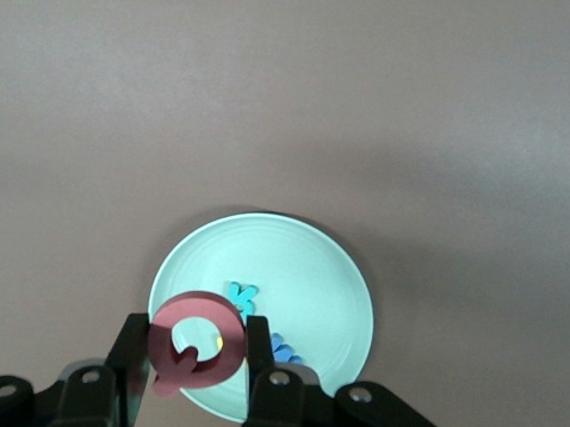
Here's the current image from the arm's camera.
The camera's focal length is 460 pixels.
nearer of the mint plate near column 329, row 284 and the red round letter near column 196, row 303 = the red round letter
the red round letter near column 196, row 303 width across = 3.2 centimetres
